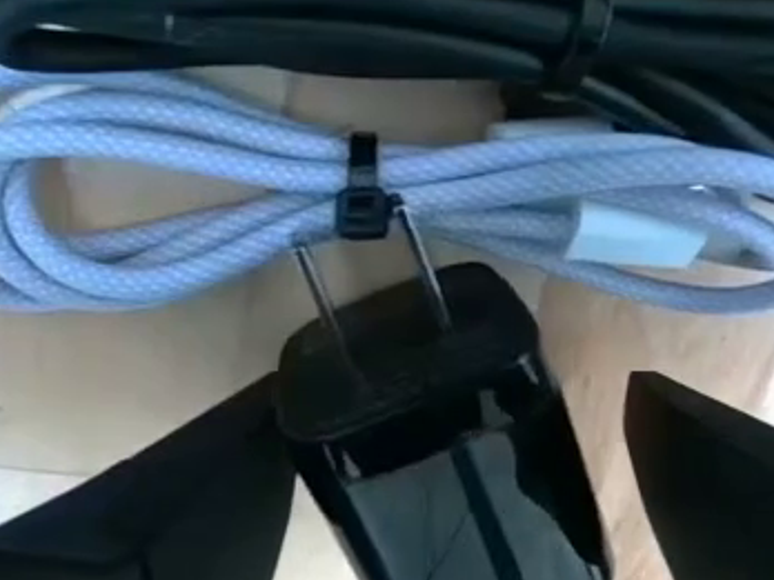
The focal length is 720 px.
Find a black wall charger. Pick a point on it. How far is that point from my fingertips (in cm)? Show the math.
Where the fingertips would meet: at (467, 406), depth ≈ 11.0 cm
Black wall charger: at (441, 438), depth ≈ 8.3 cm
Ahead = object depth - fingertip depth = 8.3 - 11.0 = -2.7 cm
Right of the fingertips ≈ -0.5 cm
Down from the fingertips ≈ -0.1 cm
Distance = √(ahead² + right² + down²) = √((-2.7)² + (-0.5)² + (-0.1)²) = 2.7 cm
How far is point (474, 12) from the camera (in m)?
0.08
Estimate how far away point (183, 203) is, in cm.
9.7
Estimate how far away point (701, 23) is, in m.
0.08
